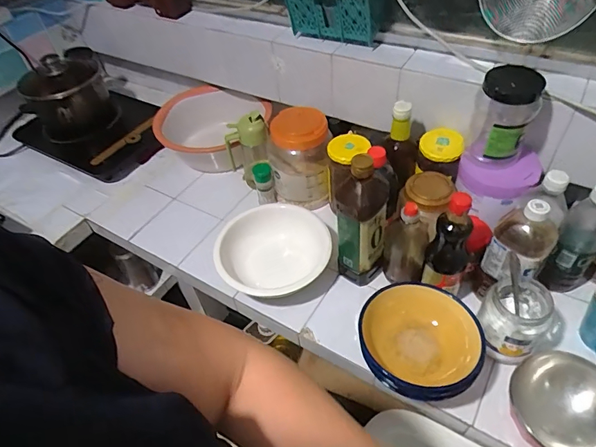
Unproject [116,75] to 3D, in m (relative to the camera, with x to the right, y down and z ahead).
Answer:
(-0.614, -0.500, 1.395)

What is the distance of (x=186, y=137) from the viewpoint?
1.20 m

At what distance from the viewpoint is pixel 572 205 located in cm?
69.6

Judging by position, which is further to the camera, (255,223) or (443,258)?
(255,223)

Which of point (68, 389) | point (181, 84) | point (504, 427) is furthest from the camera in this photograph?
point (181, 84)

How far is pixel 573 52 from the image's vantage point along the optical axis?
2.238 feet

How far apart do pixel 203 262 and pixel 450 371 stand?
514 mm

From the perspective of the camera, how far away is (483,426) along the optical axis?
1.974 feet

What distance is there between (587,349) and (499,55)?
53.0cm

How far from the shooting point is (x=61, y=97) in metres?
1.05

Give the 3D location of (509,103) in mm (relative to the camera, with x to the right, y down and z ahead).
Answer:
(323, -184, 631)

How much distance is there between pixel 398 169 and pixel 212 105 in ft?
1.89

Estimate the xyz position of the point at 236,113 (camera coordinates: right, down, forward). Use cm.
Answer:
(-16.6, -29.7, 110.8)

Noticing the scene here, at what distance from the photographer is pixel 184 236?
0.91 m

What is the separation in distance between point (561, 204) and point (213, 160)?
0.74m

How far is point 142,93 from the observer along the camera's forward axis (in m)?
1.38

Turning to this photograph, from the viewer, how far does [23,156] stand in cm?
115.9

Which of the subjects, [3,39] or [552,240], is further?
[3,39]

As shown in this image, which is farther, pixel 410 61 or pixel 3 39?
pixel 3 39

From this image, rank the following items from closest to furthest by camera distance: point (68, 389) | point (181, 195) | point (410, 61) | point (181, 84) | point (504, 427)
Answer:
point (68, 389) → point (504, 427) → point (410, 61) → point (181, 195) → point (181, 84)

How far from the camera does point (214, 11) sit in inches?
39.99

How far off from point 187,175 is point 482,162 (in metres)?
0.68

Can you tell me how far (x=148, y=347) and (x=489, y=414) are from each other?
1.804 ft
